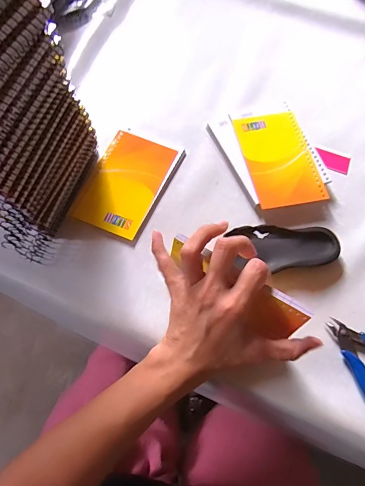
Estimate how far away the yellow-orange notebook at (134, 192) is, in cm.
42.3
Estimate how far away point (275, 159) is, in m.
0.43
